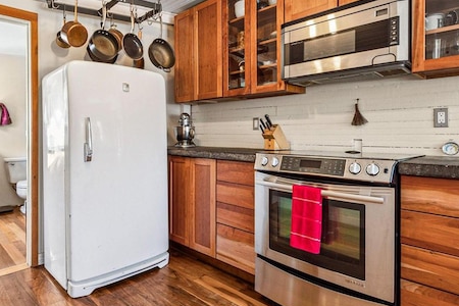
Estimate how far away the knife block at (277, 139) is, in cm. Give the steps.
Edge pixels: (263, 143), (289, 143)
True size ≈ 21.3 cm
Apparent size = 289 - 263 = 26 px
Focal length ≈ 310 px
Distance = focal length × true size / apparent size = 310 × 21.3 / 26 = 254.0 cm
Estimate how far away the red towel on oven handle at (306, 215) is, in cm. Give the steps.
Edge pixels: (308, 185), (305, 252)
True size ≈ 37.5 cm
Apparent size = √((308 - 305)² + (252 - 185)²) = 67 px
Distance = focal length × true size / apparent size = 310 × 37.5 / 67 = 173.5 cm
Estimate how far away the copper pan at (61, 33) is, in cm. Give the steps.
Edge pixels: (63, 10), (67, 48)
True size ≈ 32.9 cm
Apparent size = √((67 - 63)² + (48 - 10)²) = 38 px
Distance = focal length × true size / apparent size = 310 × 32.9 / 38 = 268.4 cm
